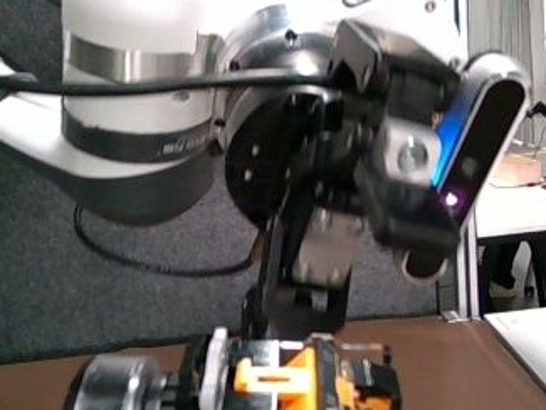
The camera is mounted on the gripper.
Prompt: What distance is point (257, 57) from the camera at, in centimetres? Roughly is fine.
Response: around 30 cm

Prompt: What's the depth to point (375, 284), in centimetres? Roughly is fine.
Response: around 136 cm

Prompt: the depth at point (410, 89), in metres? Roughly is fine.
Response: around 0.25 m

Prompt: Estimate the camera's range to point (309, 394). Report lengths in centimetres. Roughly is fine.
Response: around 12 cm

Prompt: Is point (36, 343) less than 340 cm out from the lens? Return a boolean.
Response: true

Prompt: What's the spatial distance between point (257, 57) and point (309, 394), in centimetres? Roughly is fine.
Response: around 21 cm

